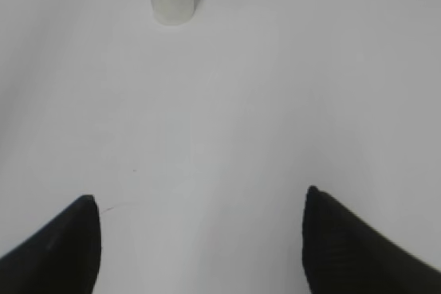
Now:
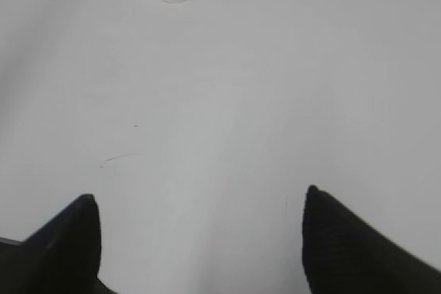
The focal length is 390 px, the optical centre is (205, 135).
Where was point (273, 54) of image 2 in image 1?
[276, 86]
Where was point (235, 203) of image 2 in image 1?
[236, 260]
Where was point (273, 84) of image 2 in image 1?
[275, 122]
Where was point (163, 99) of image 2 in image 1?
[161, 140]
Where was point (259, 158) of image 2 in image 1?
[261, 209]
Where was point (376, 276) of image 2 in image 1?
on the gripper
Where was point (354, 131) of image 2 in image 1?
[359, 177]
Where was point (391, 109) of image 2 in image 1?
[398, 152]
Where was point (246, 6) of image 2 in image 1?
[247, 29]
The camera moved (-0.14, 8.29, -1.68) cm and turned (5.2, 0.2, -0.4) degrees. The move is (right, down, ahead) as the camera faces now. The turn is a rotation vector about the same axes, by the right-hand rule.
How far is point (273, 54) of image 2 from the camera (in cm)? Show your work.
Match in image 1: (276, 86)
Lens distortion: small
Without the rotation = (276, 86) rotated by (-5.2, -0.2, 0.4) degrees = (274, 122)
Parallax in y = 122 - 54 = 68 px
Pixels from centre = 122 - 135 = -13 px
Depth = (focal length · move down - pixels from centre · move ahead) / parallax = (390 · 8.29 - (-13) · (-1.68)) / 68 = (3233.1 - 21.84) / 68 = 3211.26 / 68 = 47.2 cm
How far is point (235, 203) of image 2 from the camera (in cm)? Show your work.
Match in image 1: (236, 260)
Lens distortion: small
Without the rotation = (236, 260) rotated by (-5.2, -0.2, 0.4) degrees = (235, 300)
Parallax in y = 300 - 203 = 97 px
Pixels from centre = 300 - 135 = 165 px
Depth = (focal length · move down - pixels from centre · move ahead) / parallax = (390 · 8.29 - 165 · (-1.68)) / 97 = (3233.1 - (-277.2)) / 97 = 3510.3 / 97 = 36.2 cm
